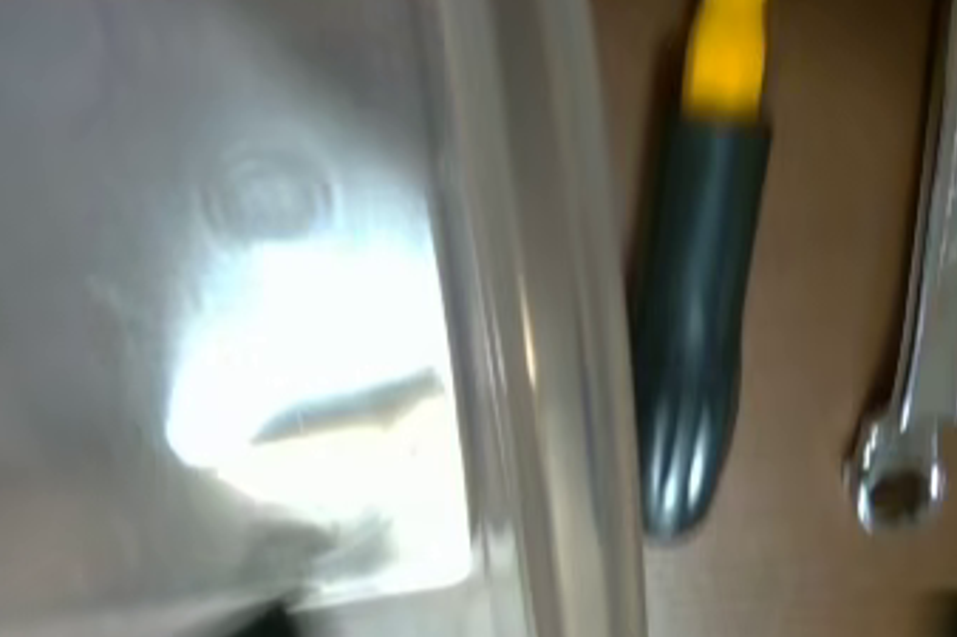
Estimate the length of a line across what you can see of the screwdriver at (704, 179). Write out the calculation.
Real size ≈ 1.6 cm
Opposite edges: (656, 173), (759, 186)
Size in pixels = √((759 - 656)² + (186 - 173)²) = 104 px
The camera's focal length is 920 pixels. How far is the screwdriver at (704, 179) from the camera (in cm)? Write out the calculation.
Depth = focal length × real size / size in pixels = 920 × 1.6 / 104 = 14.2 cm
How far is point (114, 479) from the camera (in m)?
0.160
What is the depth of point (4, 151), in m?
0.135
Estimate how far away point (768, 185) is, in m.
0.156
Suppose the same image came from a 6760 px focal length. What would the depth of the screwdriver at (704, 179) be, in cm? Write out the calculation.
Depth = focal length × real size / size in pixels = 6760 × 1.6 / 104 = 104.0 cm
